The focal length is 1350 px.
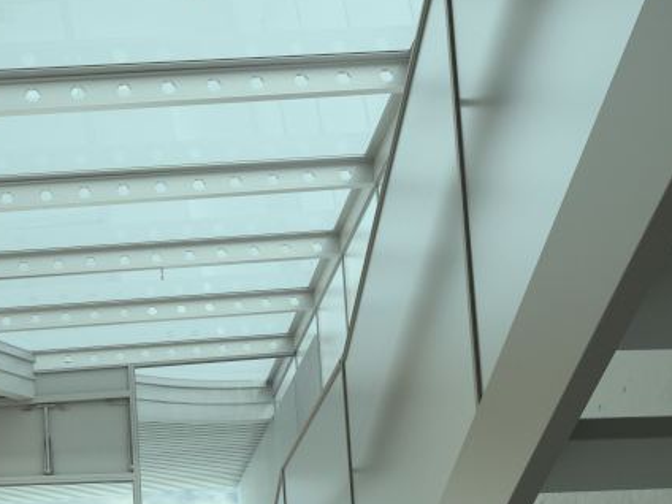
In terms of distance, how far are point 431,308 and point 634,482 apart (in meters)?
0.59

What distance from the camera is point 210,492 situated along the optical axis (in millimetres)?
15530

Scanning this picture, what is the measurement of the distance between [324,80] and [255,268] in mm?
4296

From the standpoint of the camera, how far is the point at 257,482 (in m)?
15.7

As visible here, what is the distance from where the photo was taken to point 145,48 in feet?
30.7

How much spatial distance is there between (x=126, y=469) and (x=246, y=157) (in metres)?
5.58

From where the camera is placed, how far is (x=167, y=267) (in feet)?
42.0

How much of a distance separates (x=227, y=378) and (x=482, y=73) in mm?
13613

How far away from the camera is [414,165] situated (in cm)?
318

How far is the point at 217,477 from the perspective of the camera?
1560 centimetres

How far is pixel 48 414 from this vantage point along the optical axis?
15607 mm

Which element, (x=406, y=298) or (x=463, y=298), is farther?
(x=406, y=298)

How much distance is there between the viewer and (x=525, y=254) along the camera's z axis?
236 centimetres

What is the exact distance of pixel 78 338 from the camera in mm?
15443

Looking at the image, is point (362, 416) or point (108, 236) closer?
point (362, 416)

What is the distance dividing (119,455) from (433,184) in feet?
42.9

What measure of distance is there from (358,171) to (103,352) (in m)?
5.52

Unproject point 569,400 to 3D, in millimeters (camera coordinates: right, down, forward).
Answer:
(362, 225, 2105)

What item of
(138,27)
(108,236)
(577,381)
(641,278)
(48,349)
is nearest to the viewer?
(641,278)

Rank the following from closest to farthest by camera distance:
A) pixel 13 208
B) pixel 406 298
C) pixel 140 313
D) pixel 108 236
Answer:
pixel 406 298
pixel 13 208
pixel 108 236
pixel 140 313

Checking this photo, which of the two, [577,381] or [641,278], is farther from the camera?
[577,381]

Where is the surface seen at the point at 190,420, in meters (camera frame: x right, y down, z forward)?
(-1.70, 1.93, 15.79)

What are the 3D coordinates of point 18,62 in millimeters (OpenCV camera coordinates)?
(-2046, -1160, 9301)
